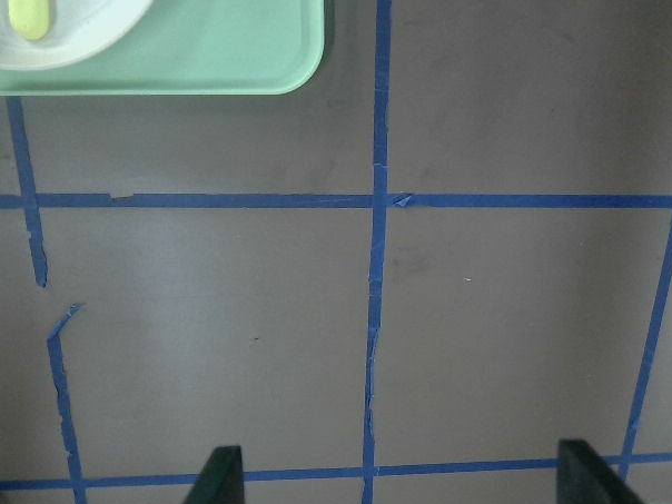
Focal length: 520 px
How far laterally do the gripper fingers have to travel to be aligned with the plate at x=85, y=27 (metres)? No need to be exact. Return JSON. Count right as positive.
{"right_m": -0.18}

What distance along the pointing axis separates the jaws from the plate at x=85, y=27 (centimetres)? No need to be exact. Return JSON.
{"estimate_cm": 18}

